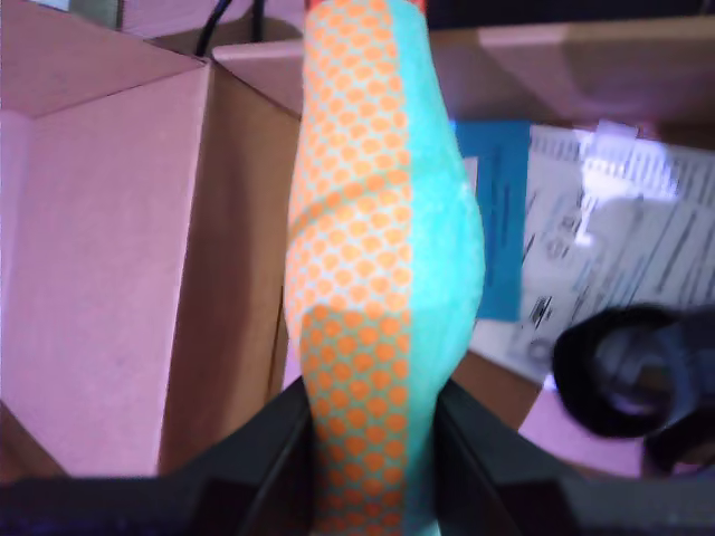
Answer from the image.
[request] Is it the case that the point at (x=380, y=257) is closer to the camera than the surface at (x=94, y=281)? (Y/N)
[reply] Y
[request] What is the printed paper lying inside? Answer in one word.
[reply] Box
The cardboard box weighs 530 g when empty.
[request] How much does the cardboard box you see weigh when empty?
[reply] 530 g
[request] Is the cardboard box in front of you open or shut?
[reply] The cardboard box is open.
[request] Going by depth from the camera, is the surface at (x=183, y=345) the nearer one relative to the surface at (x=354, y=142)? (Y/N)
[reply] N
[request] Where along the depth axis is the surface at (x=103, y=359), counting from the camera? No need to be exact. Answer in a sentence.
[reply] By my estimate, the surface at (x=103, y=359) is 0.21m from the camera.
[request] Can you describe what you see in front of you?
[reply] A soft-looking teal item with orange dots on a pale patch is between your dark gripper fingers. Behind it is a cardboard box holding printed paper, a blue flat piece and a dark item with a rounded, ring-like part.
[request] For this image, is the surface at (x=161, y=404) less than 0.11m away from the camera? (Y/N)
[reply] N
